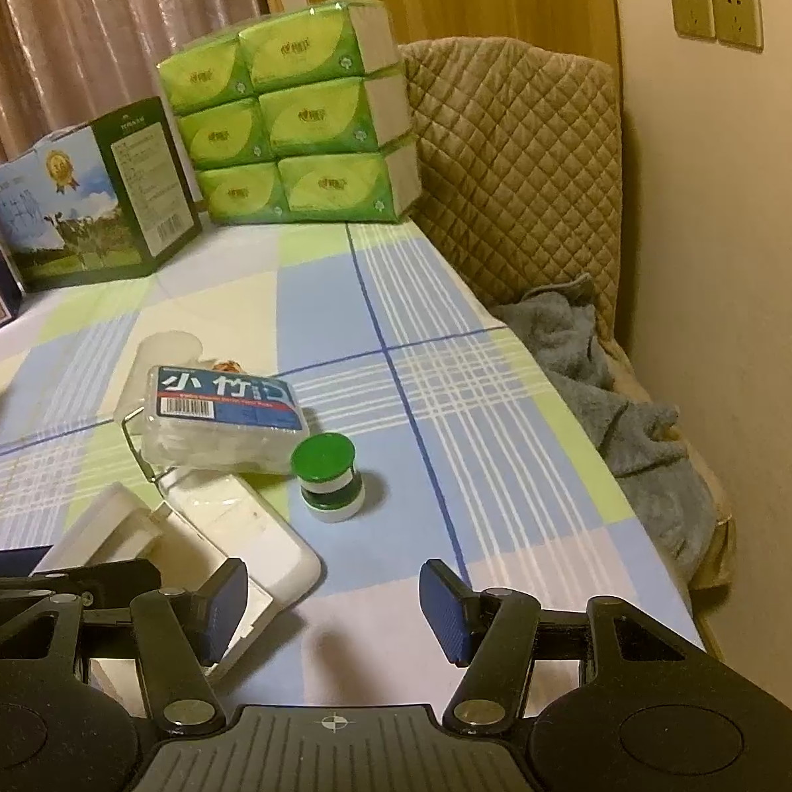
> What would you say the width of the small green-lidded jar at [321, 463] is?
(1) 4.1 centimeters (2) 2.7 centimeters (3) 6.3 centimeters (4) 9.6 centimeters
2
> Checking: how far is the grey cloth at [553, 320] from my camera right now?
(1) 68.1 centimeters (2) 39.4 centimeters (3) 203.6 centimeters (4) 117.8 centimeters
1
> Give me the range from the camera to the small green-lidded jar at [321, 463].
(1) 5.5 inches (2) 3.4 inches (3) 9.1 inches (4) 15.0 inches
3
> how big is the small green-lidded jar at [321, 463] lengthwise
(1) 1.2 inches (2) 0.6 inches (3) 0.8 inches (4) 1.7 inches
4
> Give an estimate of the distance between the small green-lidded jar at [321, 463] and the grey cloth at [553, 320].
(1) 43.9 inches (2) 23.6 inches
2
